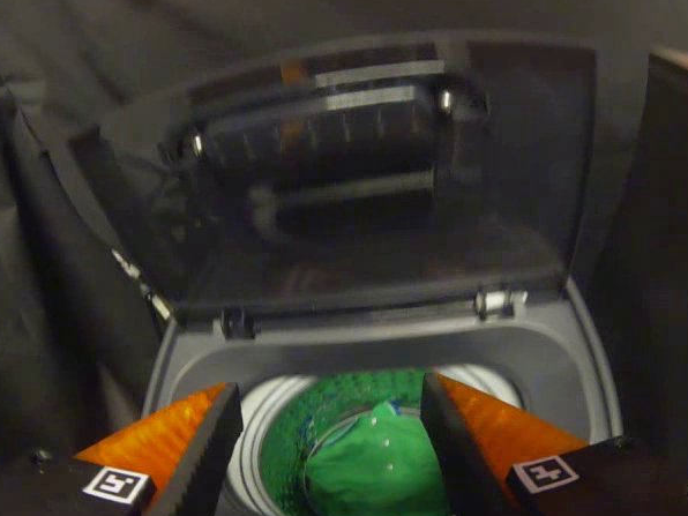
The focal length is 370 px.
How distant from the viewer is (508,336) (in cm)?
34.7

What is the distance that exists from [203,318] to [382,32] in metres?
0.499

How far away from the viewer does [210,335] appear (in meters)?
0.358

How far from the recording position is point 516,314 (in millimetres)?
334

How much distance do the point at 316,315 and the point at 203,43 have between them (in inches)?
19.90

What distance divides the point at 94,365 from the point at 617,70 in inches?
48.31

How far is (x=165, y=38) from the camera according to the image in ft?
1.491

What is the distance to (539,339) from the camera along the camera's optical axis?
1.046 ft

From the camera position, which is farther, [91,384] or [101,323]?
[101,323]

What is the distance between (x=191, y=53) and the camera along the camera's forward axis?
481 mm

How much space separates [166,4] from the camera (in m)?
0.401

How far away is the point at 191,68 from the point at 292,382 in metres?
0.566

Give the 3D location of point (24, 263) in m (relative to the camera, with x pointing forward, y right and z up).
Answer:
(0.486, -0.576, -0.027)

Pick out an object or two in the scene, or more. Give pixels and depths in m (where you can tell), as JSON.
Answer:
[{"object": "washing machine", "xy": [571, 364], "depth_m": 0.271}, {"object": "green clothes", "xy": [375, 485]}, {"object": "lid", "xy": [342, 169]}, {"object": "drum", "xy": [318, 411]}]

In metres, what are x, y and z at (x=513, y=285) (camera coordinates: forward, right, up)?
(0.334, 0.164, -0.033)

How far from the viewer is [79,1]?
14.16 inches

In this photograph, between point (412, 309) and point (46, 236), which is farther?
point (46, 236)

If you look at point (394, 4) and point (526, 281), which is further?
point (394, 4)
